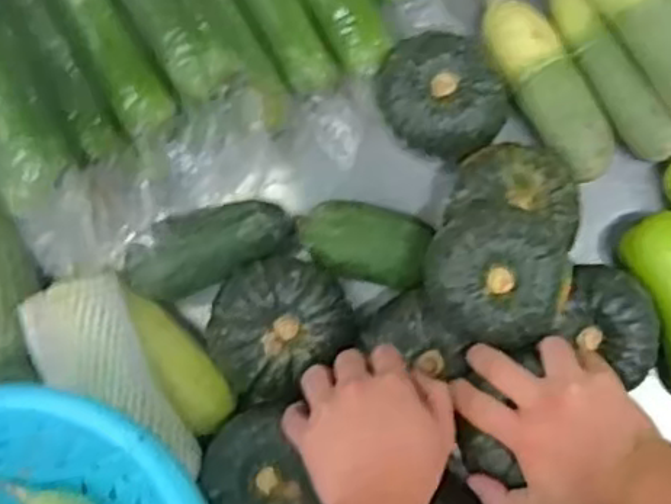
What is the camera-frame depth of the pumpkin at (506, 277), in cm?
64.7
